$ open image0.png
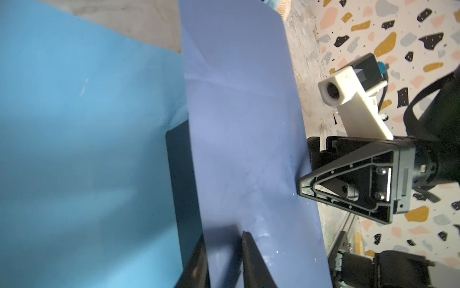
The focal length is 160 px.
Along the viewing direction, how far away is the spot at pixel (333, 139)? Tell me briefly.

Around 225 millimetres.

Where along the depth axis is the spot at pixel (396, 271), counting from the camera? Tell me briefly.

Somewhere near 293 millimetres.

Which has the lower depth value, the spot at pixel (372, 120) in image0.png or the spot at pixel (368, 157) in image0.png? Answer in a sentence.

The spot at pixel (368, 157) in image0.png is closer.

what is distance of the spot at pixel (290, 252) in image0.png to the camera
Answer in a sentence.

The depth is 124 millimetres.

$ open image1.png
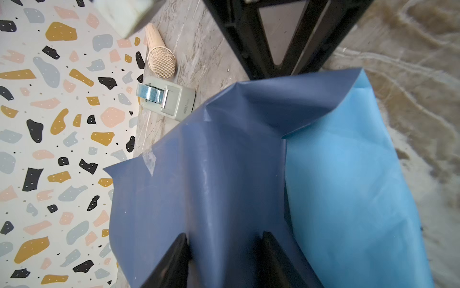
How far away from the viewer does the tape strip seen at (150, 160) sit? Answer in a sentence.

It's about 151 millimetres away.

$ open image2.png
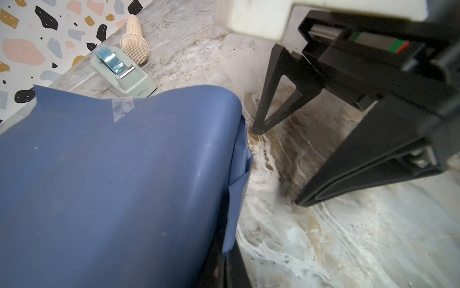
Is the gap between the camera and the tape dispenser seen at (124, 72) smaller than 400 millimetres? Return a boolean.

True

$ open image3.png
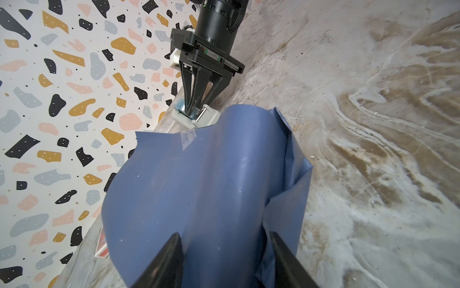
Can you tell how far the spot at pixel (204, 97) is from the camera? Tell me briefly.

Around 267 millimetres.

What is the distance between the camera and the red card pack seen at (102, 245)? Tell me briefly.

Estimated at 286 millimetres.

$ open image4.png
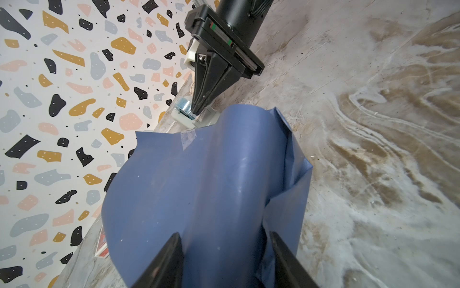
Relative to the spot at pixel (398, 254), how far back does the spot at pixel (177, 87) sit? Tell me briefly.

Something like 499 millimetres.

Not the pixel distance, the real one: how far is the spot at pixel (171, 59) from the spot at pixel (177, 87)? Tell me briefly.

Looks like 93 millimetres.

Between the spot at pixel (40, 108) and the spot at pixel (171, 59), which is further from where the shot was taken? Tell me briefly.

The spot at pixel (171, 59).

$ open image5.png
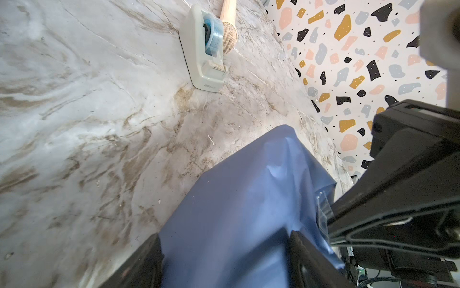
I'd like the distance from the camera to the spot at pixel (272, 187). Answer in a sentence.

I'd estimate 98 millimetres.

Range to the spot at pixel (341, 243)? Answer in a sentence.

It's 102 millimetres away.

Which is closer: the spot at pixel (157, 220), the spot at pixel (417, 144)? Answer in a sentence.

That's the spot at pixel (417, 144).

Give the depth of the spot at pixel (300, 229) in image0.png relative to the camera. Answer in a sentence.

It's roughly 139 millimetres from the lens.

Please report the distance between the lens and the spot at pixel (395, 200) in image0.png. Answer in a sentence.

I'd estimate 135 millimetres.

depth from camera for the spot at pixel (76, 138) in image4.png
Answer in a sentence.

It's about 419 millimetres away.

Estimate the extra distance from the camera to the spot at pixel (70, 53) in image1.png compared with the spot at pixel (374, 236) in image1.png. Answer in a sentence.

The spot at pixel (70, 53) in image1.png sits 329 millimetres further back.

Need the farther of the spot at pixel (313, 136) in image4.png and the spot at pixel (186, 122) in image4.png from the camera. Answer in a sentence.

The spot at pixel (186, 122) in image4.png is the more distant one.

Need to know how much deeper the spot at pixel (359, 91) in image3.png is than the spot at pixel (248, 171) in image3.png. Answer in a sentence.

The spot at pixel (359, 91) in image3.png sits 79 millimetres further back.

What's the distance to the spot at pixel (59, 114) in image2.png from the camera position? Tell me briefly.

Roughly 150 millimetres from the viewpoint.

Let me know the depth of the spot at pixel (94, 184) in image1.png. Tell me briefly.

Somewhere near 464 millimetres.

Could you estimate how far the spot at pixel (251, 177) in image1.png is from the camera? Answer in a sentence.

It's roughly 95 millimetres from the lens.

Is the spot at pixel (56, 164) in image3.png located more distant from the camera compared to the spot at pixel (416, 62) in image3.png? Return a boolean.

True

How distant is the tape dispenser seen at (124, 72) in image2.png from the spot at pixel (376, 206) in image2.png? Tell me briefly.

Around 336 millimetres, point to point.

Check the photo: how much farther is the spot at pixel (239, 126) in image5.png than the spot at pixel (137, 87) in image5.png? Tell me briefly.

Estimated 94 millimetres.

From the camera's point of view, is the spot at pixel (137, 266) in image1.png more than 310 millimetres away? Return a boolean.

False

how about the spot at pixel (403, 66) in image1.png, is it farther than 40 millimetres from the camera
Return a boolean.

True

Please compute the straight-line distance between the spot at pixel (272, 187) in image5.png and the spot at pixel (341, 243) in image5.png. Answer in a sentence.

I get 56 millimetres.

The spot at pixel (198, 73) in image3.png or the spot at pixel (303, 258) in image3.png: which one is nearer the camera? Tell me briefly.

The spot at pixel (303, 258) in image3.png, it seems.

